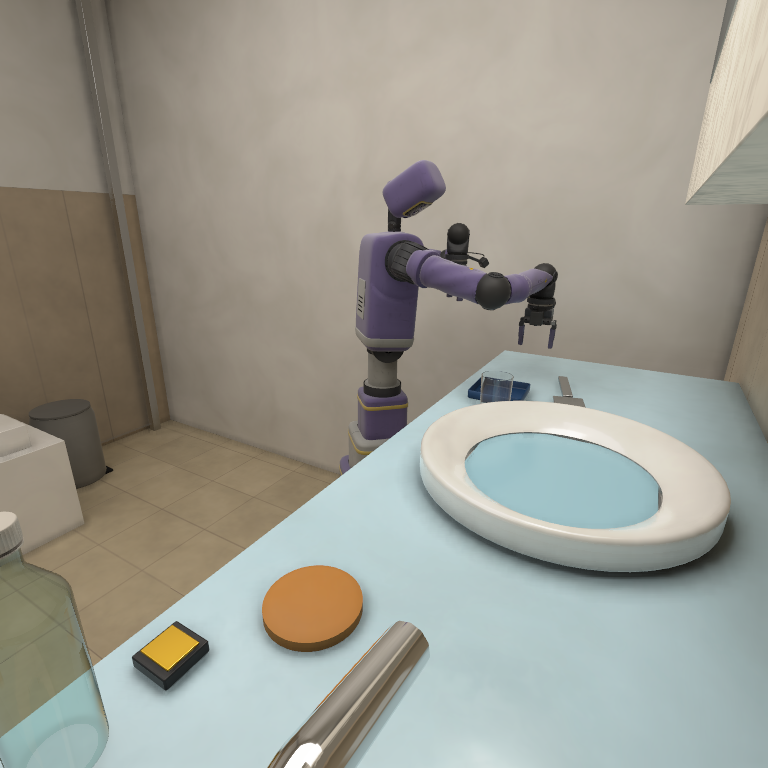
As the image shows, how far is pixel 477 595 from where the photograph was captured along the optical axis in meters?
0.530

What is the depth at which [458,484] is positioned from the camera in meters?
0.655

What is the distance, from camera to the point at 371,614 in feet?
1.650

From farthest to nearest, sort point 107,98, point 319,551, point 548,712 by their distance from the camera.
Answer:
1. point 107,98
2. point 319,551
3. point 548,712

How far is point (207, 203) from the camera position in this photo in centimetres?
243.3

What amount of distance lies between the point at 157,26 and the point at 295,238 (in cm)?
128.1

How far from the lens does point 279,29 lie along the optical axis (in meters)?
1.942

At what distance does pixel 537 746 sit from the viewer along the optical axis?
0.377 meters

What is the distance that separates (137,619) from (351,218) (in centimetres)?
175.9

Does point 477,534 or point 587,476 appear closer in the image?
point 477,534

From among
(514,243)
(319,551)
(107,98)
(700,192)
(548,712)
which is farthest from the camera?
(107,98)

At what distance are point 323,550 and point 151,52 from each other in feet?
9.224

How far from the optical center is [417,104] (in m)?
1.742

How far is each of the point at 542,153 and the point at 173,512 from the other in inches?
85.39

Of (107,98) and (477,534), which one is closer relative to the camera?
(477,534)

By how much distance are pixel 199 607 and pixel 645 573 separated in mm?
534

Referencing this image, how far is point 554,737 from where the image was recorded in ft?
1.258

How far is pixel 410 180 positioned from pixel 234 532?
162.9 centimetres

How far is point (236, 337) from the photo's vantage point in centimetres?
261.2

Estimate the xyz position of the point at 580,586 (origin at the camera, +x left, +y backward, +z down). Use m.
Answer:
(-0.235, -0.545, 0.242)

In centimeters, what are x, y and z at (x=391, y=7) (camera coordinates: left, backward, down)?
(-2.8, -169.1, -139.5)

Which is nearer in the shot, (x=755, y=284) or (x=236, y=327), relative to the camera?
(x=755, y=284)

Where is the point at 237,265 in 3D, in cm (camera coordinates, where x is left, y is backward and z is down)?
(78.6, -245.0, -63.6)
